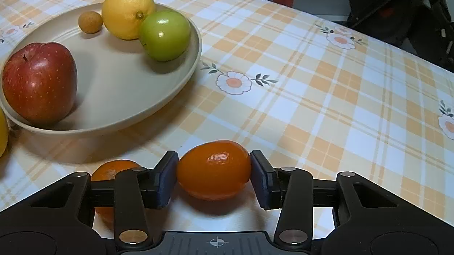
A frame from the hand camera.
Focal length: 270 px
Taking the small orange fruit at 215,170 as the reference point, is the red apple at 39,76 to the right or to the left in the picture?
left
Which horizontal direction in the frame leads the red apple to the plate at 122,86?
right
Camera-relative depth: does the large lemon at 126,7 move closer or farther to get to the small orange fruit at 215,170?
closer
